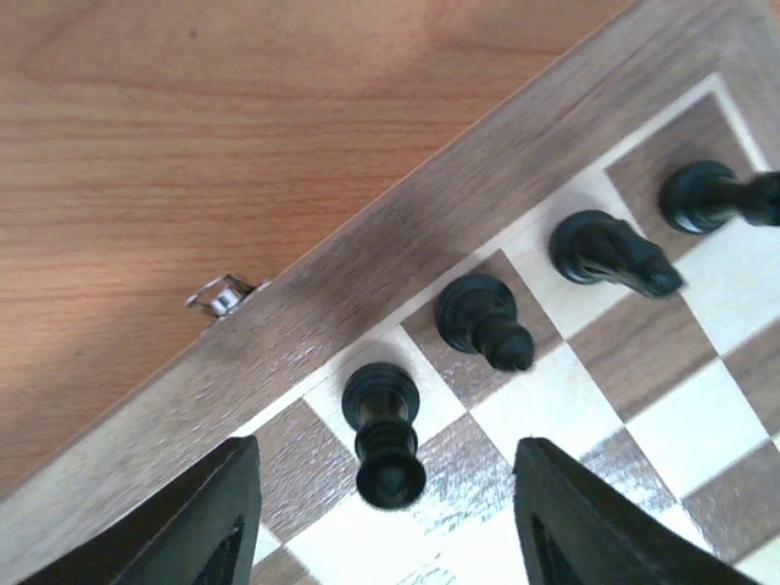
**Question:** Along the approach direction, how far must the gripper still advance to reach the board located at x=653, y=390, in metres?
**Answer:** 0.031 metres.

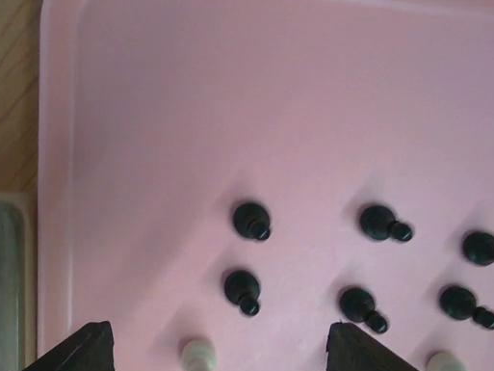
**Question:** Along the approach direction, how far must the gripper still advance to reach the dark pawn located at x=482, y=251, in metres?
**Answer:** 0.068 metres.

